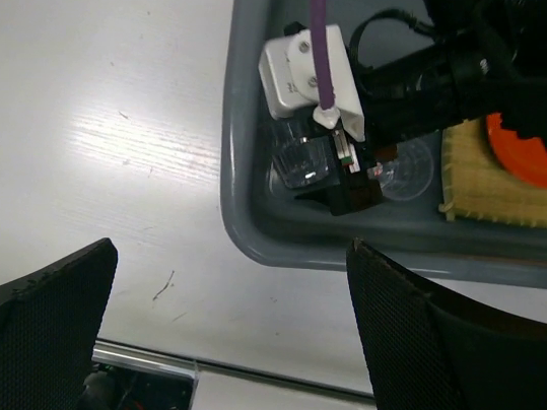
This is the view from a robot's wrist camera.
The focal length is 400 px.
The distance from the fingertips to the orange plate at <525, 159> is 17.0 inches.
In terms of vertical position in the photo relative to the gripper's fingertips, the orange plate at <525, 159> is further up.
